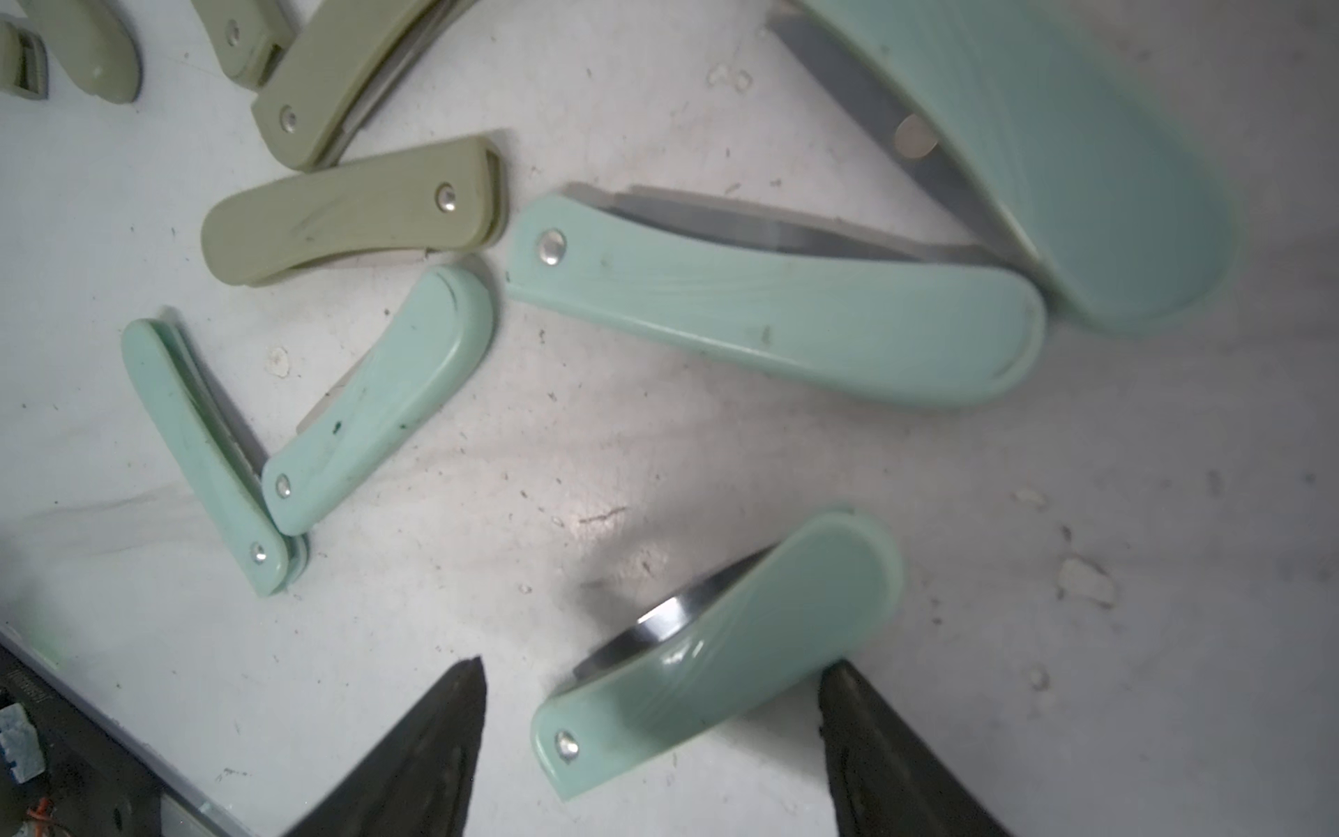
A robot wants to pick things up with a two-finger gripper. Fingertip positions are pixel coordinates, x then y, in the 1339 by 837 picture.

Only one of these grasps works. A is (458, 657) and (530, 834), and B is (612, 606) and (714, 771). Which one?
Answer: B

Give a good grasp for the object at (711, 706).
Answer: [[591, 545], [801, 810]]

